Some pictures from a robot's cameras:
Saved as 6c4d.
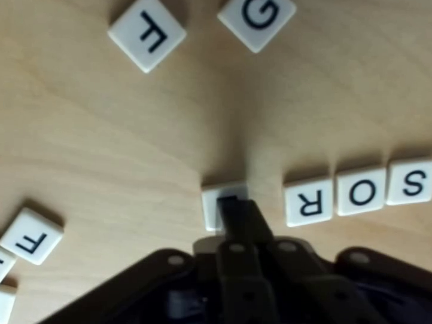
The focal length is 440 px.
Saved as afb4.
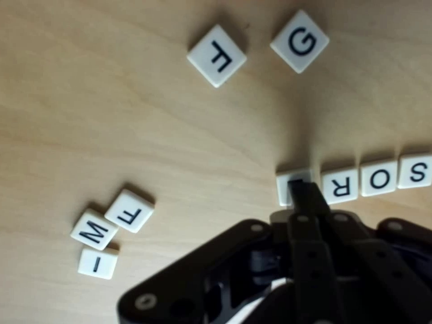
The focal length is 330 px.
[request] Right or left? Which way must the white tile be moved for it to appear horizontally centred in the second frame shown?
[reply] Left
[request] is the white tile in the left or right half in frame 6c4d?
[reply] Left
